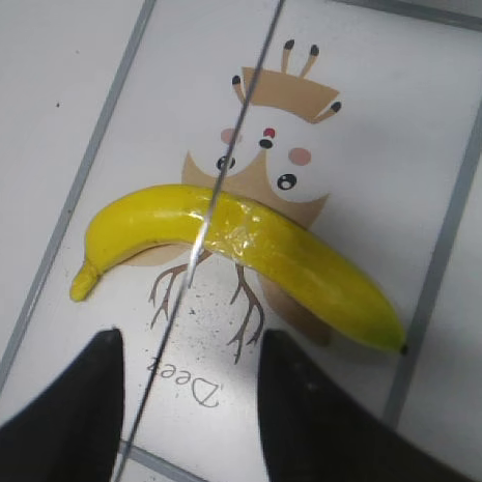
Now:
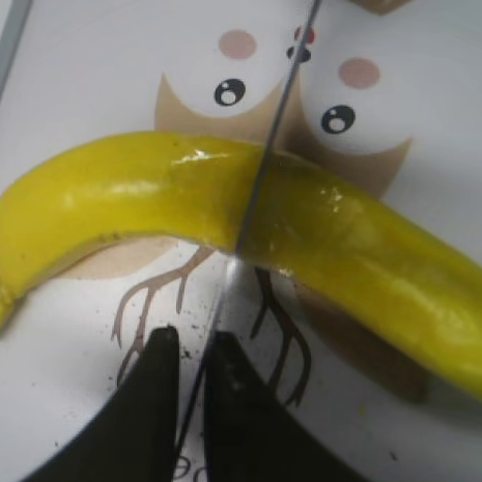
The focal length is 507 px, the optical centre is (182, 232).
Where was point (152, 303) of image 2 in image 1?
[174, 281]
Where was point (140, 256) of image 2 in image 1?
[168, 255]
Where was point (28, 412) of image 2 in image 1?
hidden
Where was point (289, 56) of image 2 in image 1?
[260, 144]
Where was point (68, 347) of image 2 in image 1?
[124, 306]
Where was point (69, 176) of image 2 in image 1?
[133, 207]
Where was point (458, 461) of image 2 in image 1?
[346, 384]
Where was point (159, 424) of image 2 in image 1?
on the gripper
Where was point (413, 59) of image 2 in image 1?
[330, 149]
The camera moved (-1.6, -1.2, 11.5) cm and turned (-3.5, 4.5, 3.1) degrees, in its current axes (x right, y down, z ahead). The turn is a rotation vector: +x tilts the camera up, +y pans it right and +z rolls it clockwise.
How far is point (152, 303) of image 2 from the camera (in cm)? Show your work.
In image 1: (174, 281)
Lens distortion: small
Corrected for the turn = (174, 281) rotated by (3.5, -4.5, -3.1) degrees = (136, 251)
Shift in y = 251 - 303 = -52 px
Pixels from centre = 251 - 232 = 19 px
Depth = (focal length × move down - pixels from centre × move ahead) / shift = (507 × (-1.2) - 19 × 11.5) / (-52) = (-608.4 - 218.5) / (-52) = -826.9 / (-52) = 15.9 cm
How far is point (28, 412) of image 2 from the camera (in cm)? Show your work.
In image 1: hidden, so can't triangulate
Depth ≈ 16.6 cm
